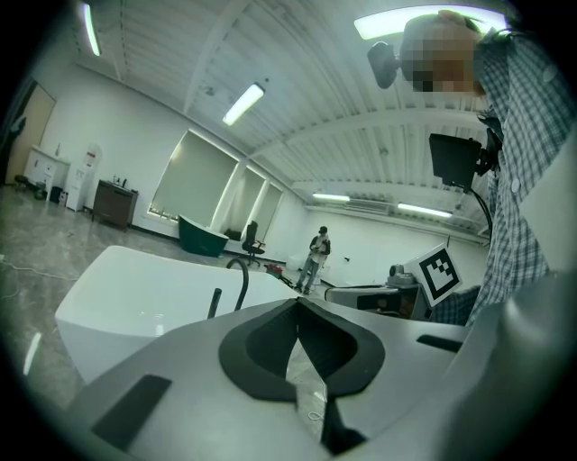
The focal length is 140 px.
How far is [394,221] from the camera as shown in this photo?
3.751 meters

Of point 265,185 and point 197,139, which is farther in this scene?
point 265,185

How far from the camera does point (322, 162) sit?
128.10 inches

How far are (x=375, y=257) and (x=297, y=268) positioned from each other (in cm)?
303.2

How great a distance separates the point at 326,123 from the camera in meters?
1.978

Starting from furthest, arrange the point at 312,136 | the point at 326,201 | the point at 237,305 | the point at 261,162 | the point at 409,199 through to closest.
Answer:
the point at 326,201, the point at 261,162, the point at 409,199, the point at 312,136, the point at 237,305

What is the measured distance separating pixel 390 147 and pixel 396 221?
269.8 centimetres

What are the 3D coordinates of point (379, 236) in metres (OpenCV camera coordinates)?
(2.973, 0.255, 4.214)

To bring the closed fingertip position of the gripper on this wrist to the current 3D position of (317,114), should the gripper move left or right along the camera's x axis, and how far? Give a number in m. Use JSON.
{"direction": "right", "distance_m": 0.426}

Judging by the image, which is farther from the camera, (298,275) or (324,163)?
(298,275)

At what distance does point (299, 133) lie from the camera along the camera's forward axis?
94.38 inches

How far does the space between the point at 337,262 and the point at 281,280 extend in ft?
8.426

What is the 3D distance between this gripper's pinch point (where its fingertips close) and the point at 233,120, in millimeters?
3080

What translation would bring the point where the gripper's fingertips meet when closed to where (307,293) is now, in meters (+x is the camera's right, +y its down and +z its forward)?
(0.420, 1.734, 3.402)

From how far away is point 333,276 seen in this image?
4823mm

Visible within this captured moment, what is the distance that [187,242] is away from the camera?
2.732m

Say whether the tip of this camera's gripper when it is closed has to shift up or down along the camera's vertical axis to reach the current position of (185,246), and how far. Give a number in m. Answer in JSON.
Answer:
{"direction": "down", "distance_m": 0.361}

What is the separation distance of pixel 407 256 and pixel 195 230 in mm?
5960

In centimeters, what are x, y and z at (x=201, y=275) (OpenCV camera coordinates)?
(-79.1, 41.1, 102.7)

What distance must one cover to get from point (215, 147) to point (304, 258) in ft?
17.023

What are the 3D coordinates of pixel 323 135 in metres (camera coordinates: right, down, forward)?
(0.550, -1.668, 2.118)

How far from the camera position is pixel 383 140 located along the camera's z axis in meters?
1.805

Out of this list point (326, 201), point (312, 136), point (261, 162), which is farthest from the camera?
point (326, 201)

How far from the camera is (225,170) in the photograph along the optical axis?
3.707 m

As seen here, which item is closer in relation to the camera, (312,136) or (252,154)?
(312,136)

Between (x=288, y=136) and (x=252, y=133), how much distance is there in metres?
1.021

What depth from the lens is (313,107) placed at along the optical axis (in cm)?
178.0
